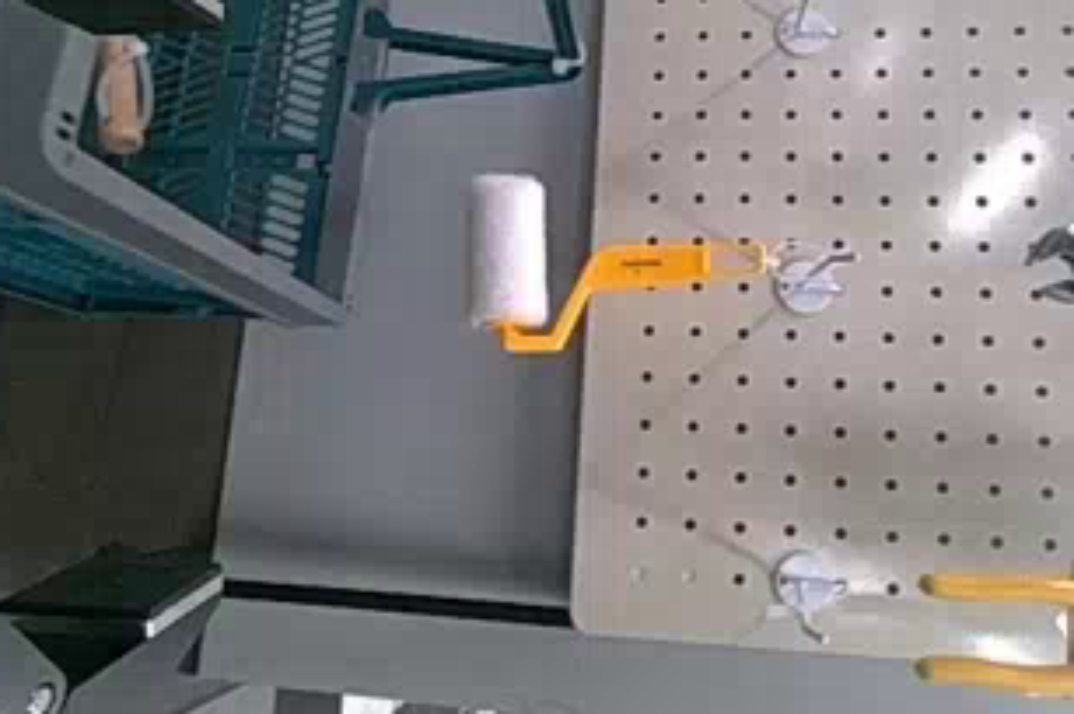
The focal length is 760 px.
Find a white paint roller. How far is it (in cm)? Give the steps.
Pixel: (509, 197)
Opposite edges: (510, 176), (510, 323)
Size in pixels = 323 - 176 = 147 px
Physical size ≈ 7.5 cm
Depth = focal length · physical size / size in pixels = 760 · 7.5 / 147 = 38.8 cm
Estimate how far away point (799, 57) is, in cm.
49.7
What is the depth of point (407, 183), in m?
0.56
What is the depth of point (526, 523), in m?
0.49
